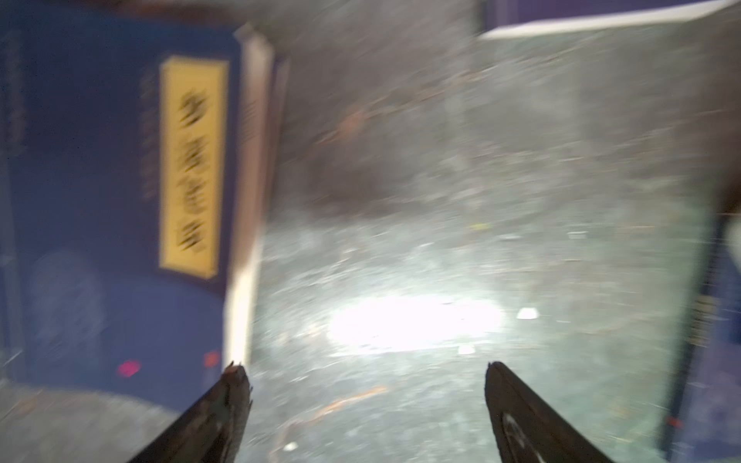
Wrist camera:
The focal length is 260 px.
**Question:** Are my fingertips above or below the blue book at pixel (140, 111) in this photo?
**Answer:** below

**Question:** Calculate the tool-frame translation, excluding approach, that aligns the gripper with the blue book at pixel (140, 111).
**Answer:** 4.2 in left, then 3.1 in up

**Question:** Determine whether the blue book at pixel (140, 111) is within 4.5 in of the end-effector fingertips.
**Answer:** no

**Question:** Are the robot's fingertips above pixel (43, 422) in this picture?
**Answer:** yes

